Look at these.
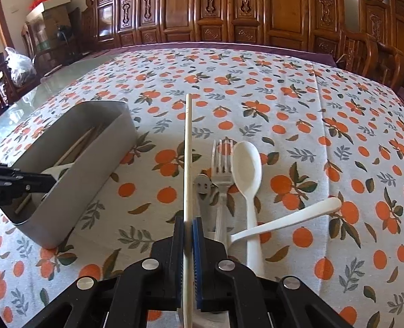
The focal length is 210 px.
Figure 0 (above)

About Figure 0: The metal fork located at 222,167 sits 23cm from the camera.
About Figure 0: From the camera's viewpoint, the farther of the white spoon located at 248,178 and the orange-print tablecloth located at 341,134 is the orange-print tablecloth.
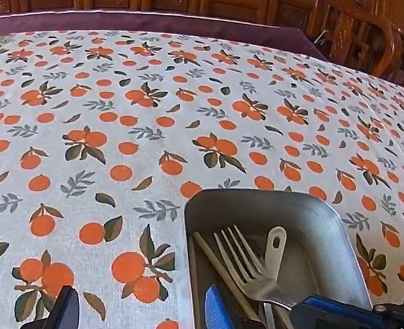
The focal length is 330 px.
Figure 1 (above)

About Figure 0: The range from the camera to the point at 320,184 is 21cm.
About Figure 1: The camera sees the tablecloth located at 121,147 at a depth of 33cm.
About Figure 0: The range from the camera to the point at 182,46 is 110cm.
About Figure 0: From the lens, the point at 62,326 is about 4cm away.
